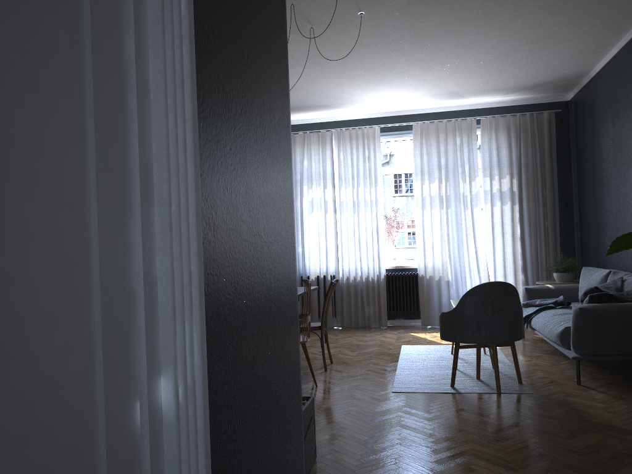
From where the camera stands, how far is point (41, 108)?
804mm

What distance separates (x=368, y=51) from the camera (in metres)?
5.31

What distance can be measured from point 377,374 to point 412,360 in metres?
0.65

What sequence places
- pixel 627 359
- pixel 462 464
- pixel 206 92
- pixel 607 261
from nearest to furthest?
pixel 206 92, pixel 462 464, pixel 627 359, pixel 607 261

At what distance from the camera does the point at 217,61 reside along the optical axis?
1.45 m

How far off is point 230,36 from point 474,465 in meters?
2.25

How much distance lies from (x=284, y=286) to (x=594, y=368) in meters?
3.65

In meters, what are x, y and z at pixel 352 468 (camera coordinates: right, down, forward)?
(0.18, 1.10, 2.70)

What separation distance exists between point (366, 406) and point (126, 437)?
2964 mm

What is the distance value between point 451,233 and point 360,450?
15.8ft

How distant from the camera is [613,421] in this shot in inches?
127

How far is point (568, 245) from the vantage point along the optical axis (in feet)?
23.8

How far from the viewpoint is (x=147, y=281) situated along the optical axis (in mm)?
1037

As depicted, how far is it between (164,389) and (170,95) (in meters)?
0.58

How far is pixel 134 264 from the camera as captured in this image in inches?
40.4

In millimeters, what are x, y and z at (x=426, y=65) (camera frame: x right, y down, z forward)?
(1167, -1906, 5795)

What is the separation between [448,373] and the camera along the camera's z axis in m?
4.63

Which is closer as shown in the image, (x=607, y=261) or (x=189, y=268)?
(x=189, y=268)

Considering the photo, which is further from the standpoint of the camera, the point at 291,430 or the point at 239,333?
the point at 291,430

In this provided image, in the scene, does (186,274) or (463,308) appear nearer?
(186,274)

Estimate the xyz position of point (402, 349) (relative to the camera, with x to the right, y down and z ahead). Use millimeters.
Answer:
(913, 1102, 5803)

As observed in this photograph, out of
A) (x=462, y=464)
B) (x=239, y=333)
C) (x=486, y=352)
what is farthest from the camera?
(x=486, y=352)

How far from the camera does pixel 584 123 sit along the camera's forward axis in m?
6.63
